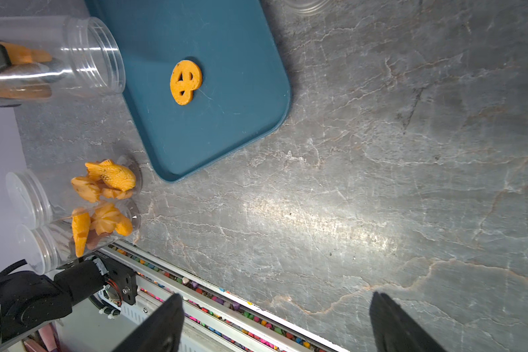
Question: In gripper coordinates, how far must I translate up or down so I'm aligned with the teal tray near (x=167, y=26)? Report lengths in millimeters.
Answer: 123 mm up

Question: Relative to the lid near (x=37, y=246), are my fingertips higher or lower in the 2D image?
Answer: Lower

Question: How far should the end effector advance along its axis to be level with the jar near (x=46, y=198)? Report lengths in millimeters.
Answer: 151 mm

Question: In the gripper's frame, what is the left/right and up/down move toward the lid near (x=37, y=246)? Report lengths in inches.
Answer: 11.2 in left, 3.6 in down

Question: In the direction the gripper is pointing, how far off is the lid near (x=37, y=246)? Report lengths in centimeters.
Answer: 13.8 cm

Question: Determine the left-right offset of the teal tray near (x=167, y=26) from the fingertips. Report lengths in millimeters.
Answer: 130 mm left

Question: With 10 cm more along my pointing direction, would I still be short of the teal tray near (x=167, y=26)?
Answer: Yes

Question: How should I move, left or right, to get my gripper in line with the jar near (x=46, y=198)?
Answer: Left

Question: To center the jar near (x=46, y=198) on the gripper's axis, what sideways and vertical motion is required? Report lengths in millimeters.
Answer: 260 mm left, 40 mm down

